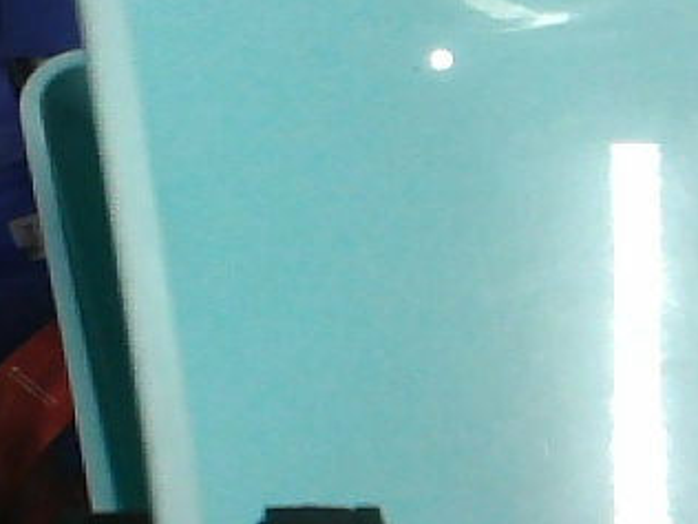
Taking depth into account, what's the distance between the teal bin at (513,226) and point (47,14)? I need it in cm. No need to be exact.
56
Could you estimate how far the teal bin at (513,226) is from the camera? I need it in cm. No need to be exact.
22
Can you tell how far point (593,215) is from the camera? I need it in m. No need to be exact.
0.22
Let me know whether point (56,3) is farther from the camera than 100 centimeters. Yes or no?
no
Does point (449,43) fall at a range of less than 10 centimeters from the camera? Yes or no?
no
